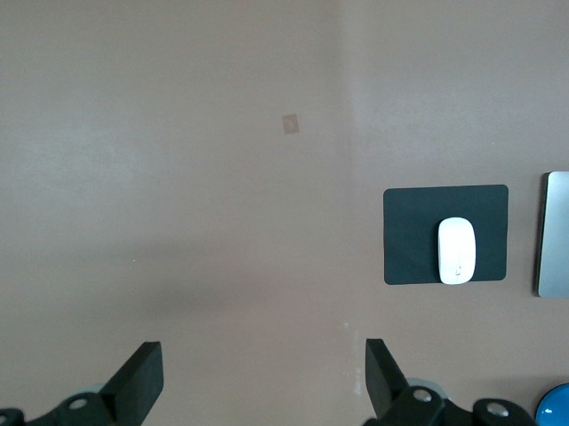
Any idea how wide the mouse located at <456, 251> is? 6.0 centimetres
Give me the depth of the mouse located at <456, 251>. 55.1 centimetres
